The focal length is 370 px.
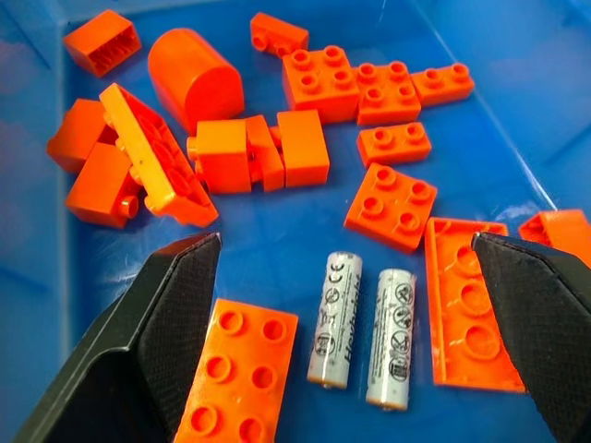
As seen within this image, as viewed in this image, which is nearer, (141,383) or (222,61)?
(141,383)

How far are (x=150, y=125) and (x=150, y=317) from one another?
0.384 feet

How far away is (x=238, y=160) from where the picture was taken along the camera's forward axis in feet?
0.48

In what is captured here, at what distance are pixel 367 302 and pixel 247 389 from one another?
0.190 ft

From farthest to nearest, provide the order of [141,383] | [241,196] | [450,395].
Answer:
[241,196]
[450,395]
[141,383]

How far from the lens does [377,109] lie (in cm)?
18.2

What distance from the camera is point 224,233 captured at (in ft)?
0.51

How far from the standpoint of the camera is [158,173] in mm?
134

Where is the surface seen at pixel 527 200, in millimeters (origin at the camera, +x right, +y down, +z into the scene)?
(111, -10, 170)

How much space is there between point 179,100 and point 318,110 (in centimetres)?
6.5

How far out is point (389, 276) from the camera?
14.3 centimetres

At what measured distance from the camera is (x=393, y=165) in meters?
0.18

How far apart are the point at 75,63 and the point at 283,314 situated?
176 millimetres

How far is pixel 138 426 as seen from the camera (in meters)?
0.06

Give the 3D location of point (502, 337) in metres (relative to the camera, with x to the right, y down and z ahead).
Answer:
(0.053, 0.029, 0.091)

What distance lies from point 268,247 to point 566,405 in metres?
0.11

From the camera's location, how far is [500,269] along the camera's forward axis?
92 millimetres

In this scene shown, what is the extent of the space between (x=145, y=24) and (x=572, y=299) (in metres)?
0.24

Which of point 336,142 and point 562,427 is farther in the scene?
point 336,142

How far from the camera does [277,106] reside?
0.19 meters

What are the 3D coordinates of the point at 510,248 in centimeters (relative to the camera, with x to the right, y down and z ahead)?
(5.3, 0.7, 8.8)

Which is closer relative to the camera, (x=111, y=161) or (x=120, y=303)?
(x=120, y=303)

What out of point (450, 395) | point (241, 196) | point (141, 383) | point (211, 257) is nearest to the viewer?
point (141, 383)
